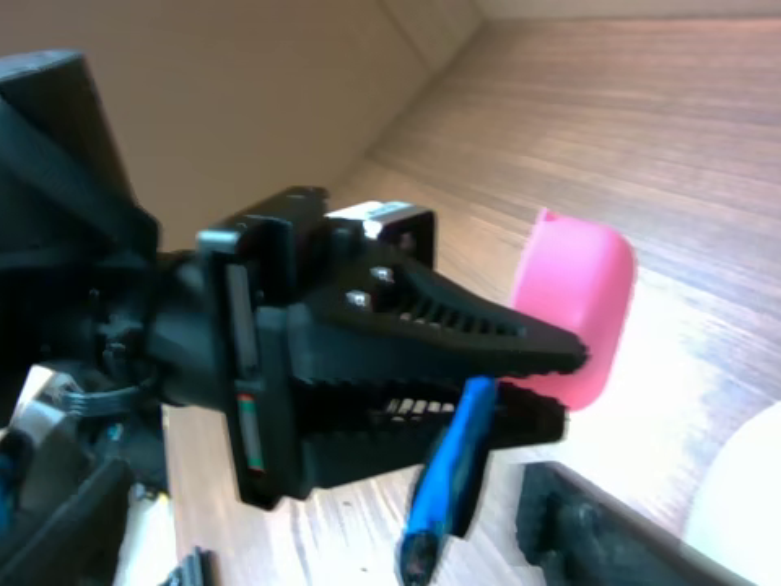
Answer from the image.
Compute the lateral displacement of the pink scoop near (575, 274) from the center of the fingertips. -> Seen from the wrist camera, the pink scoop near (575, 274) is offset from the fingertips by 0.075 metres to the right.
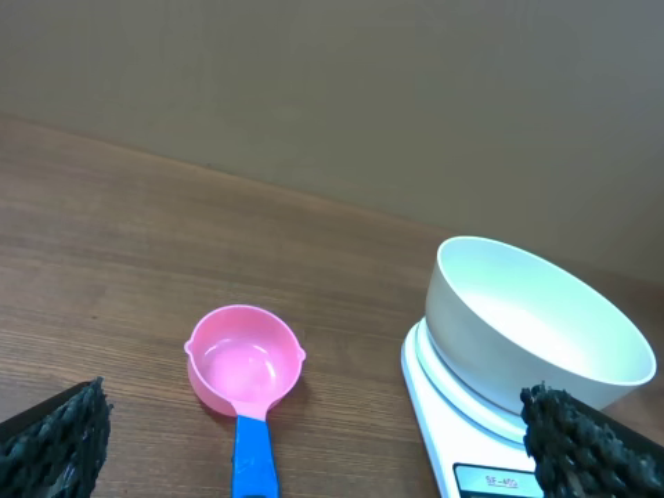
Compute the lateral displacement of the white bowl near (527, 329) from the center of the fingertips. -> Seen from the wrist camera, the white bowl near (527, 329) is offset from the fingertips by 0.180 metres to the right.
